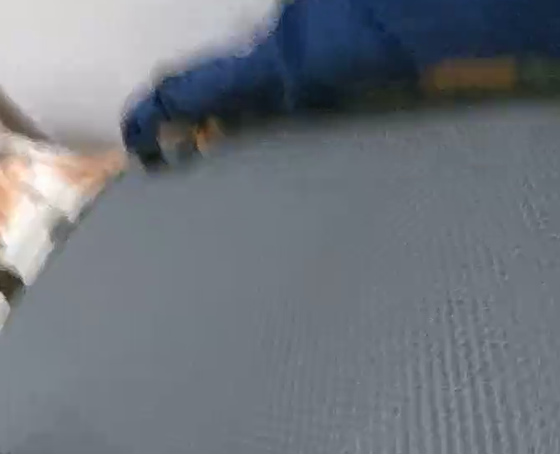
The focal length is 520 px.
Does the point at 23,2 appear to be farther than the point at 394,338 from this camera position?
Yes

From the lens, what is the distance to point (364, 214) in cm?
29.2

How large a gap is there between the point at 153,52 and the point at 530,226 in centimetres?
52.1

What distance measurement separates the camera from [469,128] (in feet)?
0.966

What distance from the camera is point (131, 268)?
1.411 feet

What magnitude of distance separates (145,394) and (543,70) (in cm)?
29.8

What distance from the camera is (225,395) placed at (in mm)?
251

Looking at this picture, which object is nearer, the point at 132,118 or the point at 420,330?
the point at 420,330

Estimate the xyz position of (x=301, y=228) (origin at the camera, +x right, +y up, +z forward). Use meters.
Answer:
(0.013, -0.001, 0.318)

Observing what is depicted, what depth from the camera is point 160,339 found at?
32.5cm

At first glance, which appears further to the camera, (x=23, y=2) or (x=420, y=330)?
(x=23, y=2)

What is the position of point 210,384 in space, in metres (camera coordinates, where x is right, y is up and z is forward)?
(-0.039, -0.084, 0.266)

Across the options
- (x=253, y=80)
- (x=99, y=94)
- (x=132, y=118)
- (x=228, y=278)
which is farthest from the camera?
(x=99, y=94)

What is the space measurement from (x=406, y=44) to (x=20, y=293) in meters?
0.542

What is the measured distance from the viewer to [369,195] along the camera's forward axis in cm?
30.2

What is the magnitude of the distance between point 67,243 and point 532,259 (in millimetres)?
545

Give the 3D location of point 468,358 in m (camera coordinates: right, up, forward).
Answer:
(0.074, -0.049, 0.186)

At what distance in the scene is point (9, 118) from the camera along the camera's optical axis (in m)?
0.936

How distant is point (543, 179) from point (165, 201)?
352mm

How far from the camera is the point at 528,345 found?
175 mm

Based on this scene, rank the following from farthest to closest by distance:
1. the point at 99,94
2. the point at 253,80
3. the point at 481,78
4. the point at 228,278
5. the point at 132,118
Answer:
1. the point at 99,94
2. the point at 132,118
3. the point at 253,80
4. the point at 228,278
5. the point at 481,78

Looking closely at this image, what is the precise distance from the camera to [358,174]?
1.066 feet

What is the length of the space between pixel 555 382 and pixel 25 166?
724mm
